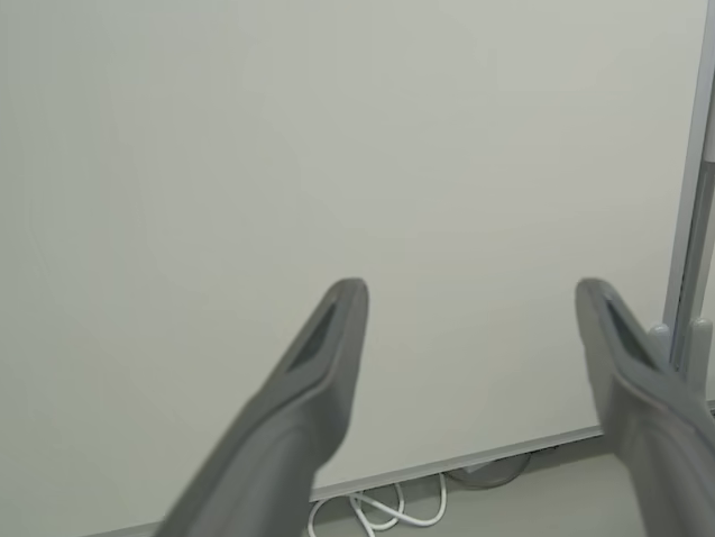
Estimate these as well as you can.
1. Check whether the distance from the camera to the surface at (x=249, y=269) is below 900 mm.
yep
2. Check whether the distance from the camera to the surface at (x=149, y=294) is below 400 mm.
nope
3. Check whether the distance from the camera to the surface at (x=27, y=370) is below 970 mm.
yep
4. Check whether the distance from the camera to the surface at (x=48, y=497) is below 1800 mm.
yep
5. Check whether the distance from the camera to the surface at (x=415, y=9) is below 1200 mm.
yep
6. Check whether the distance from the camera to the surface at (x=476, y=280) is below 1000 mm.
yep
